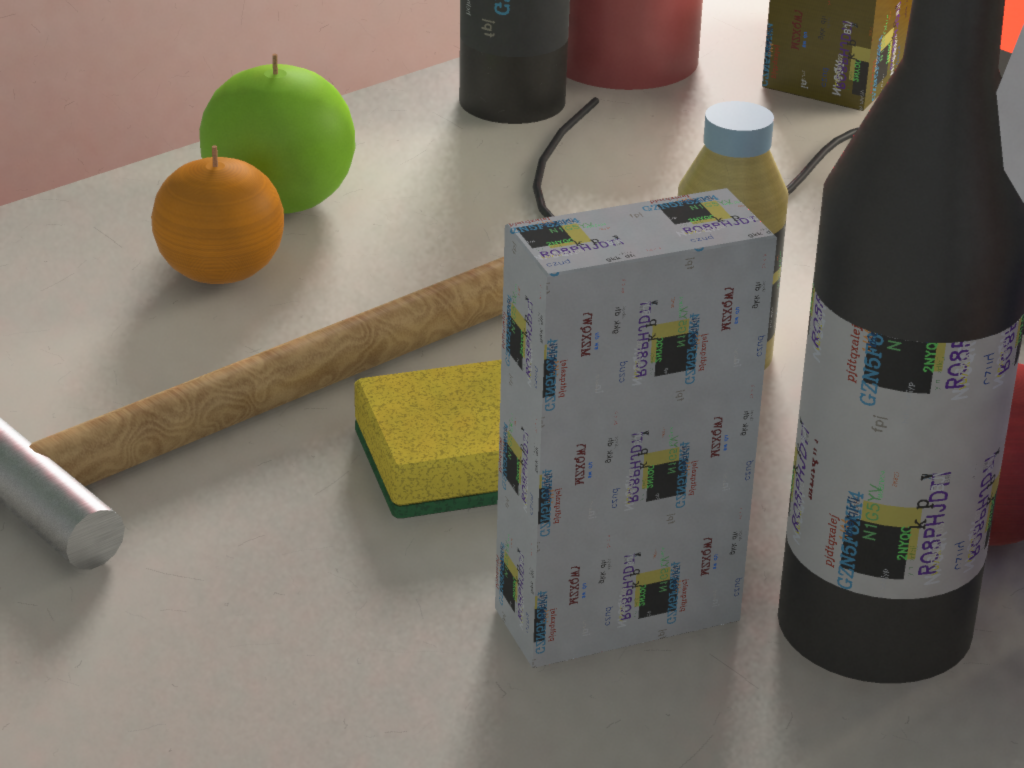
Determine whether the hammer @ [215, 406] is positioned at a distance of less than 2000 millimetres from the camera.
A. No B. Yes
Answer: B
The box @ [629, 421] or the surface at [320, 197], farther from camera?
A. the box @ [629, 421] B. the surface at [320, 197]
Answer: B
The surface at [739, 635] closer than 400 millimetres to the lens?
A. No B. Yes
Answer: A
